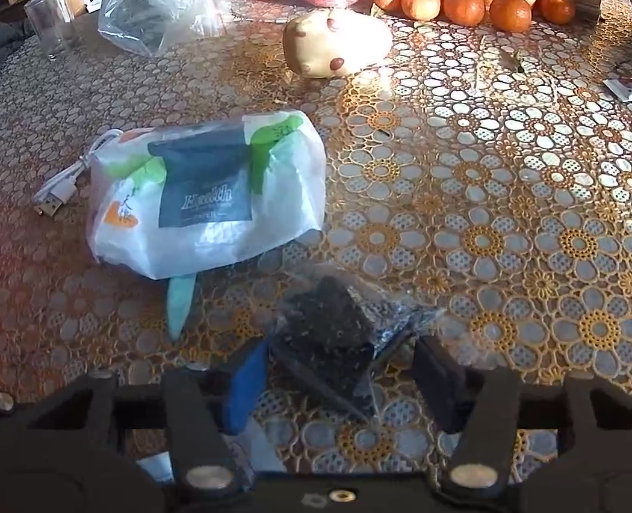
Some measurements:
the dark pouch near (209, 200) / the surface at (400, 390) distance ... 115 mm
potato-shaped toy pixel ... (334, 40)
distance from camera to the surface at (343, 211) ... 223 mm
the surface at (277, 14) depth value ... 394 mm
